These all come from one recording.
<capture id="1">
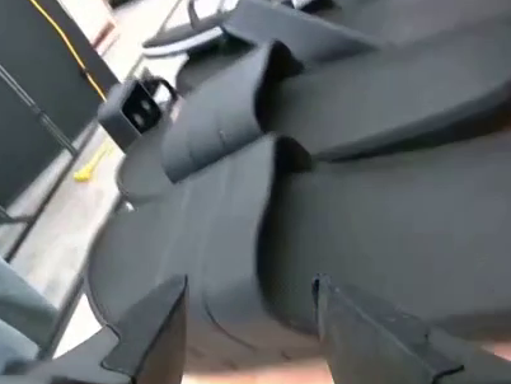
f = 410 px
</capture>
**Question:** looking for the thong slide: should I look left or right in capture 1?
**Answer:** right

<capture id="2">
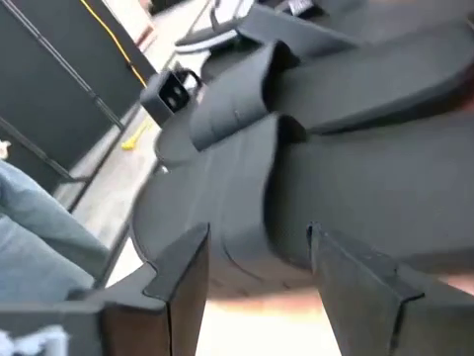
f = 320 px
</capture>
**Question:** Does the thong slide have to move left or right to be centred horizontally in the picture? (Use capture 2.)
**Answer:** left

